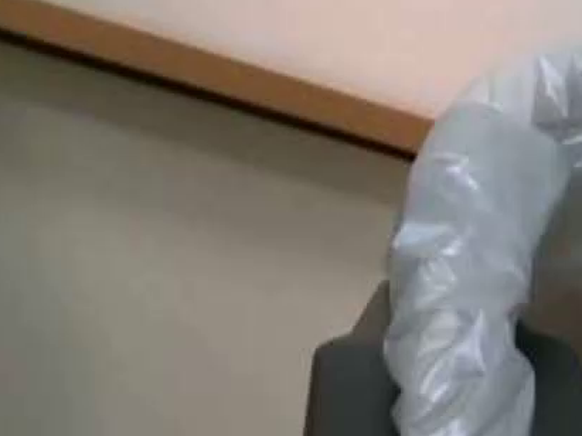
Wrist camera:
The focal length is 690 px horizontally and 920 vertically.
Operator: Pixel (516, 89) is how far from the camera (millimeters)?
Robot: around 131 mm
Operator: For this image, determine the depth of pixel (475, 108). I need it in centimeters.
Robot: around 13.0 cm
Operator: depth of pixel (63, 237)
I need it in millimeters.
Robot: around 331 mm
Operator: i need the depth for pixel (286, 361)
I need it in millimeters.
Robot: around 333 mm
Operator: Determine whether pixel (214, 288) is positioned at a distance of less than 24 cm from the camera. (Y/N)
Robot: N
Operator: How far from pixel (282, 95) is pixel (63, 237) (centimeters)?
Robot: around 11.3 cm
